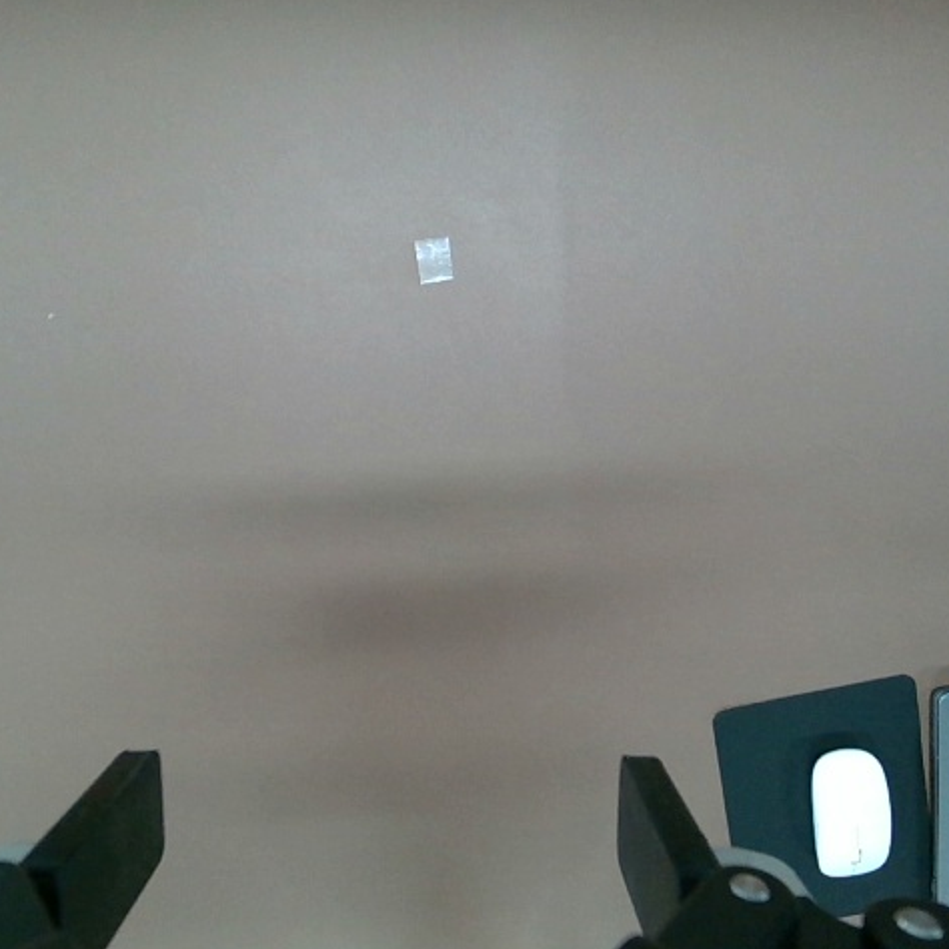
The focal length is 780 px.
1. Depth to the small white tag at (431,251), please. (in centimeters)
Depth: 54.7 cm.
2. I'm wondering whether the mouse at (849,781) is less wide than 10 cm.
Yes
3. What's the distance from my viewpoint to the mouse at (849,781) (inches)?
Approximately 24.0 in.
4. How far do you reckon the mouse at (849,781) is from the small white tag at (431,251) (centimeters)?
It's about 52.2 cm.
